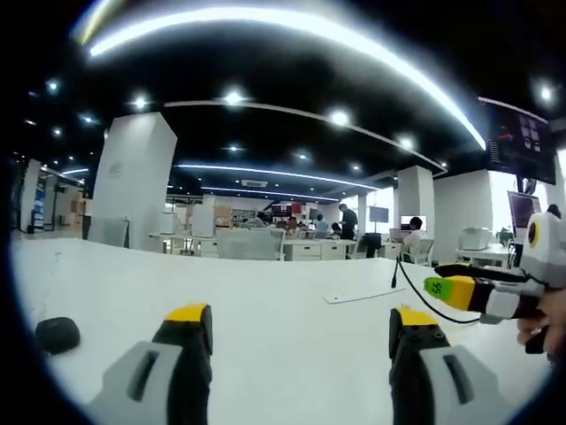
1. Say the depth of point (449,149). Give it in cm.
294.5 cm or so.
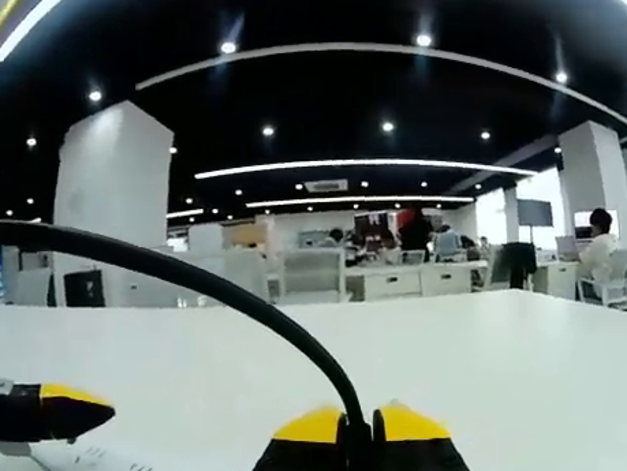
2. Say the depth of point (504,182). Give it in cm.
480.8 cm or so.
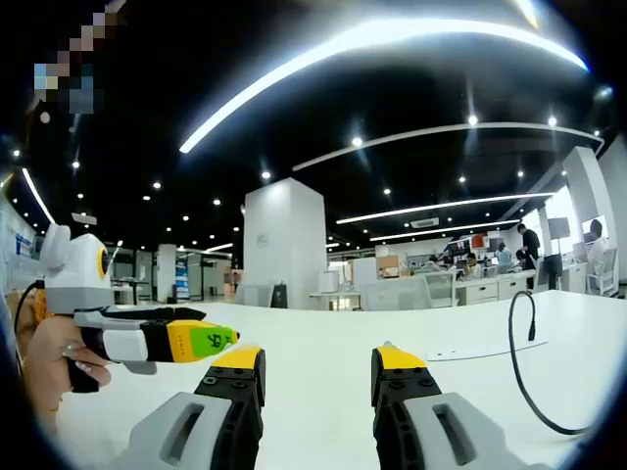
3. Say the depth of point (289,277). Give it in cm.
281.4 cm or so.
